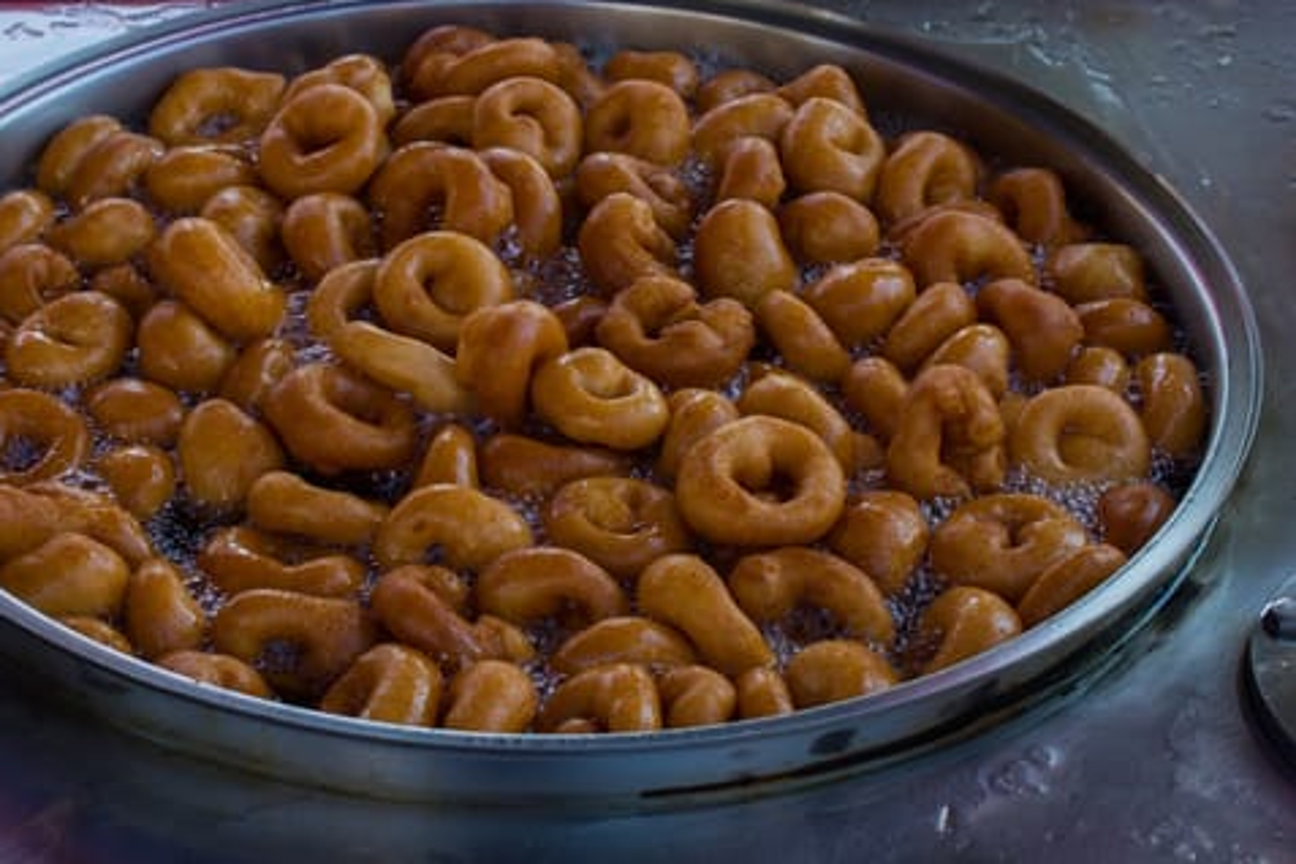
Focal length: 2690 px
Given 60 centimetres, is the golden brown dough ring located at 813,588 nearer the camera than that?
No.
Let me know the depth of point 370,699.
Around 100.1 centimetres.
I want to know how far point 772,305 is from the camera.
Around 116.8 centimetres.
